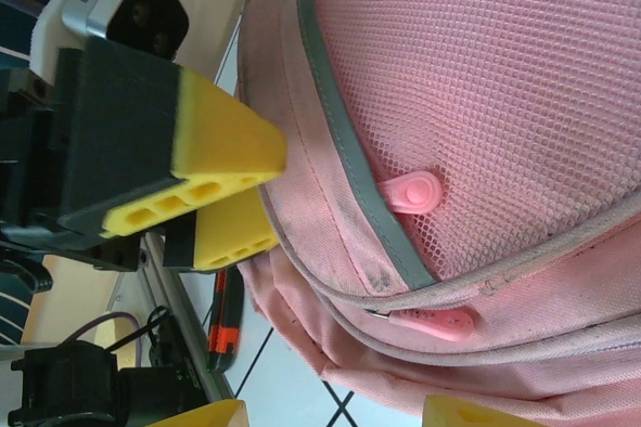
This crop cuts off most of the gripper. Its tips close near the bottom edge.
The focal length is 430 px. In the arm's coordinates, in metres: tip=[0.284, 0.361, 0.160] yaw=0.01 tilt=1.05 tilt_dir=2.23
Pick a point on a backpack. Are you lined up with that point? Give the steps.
Backpack: pixel (468, 208)
Where the gripper would land if lowered straight down: (516, 406)
Gap right in the picture ≈ 0.014 m (measured parallel to the ground, though from here the point appears left of the landing spot)
Gap up in the picture ≈ 0.059 m
Picture right, in the arm's axes = (cos(yaw), sin(yaw)) = (cos(0.01), sin(0.01)) = (1.000, 0.010)
Picture up, in the arm's axes = (-sin(yaw), cos(yaw)) = (-0.010, 1.000)
Move = gap right × picture right + gap up × picture up = 0.014 × (1.000, 0.010) + 0.059 × (-0.010, 1.000) = (0.013, 0.059) m
Target = tip + move = (0.284, 0.361) + (0.013, 0.059) = (0.297, 0.420) m
Length of the move = √(0.013² + 0.059²) = 0.060 m
Lined up (within 0.02 m)? 0.060 ≥ 0.02, so no
